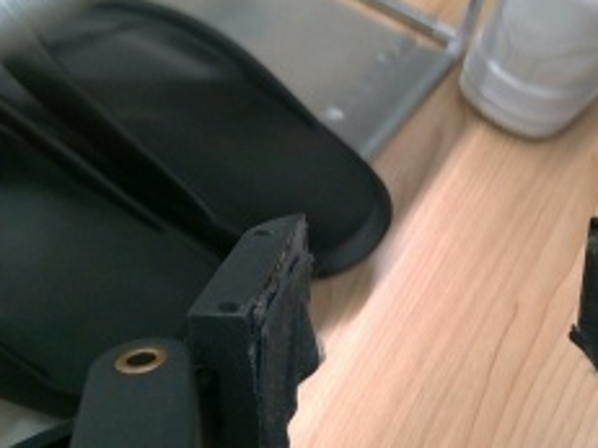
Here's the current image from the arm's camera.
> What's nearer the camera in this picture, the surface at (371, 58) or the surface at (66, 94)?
surface at (66, 94)
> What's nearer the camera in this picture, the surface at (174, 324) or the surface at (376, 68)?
surface at (174, 324)
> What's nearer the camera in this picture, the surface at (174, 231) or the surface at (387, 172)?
surface at (174, 231)
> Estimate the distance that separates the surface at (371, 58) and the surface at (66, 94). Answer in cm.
19.8
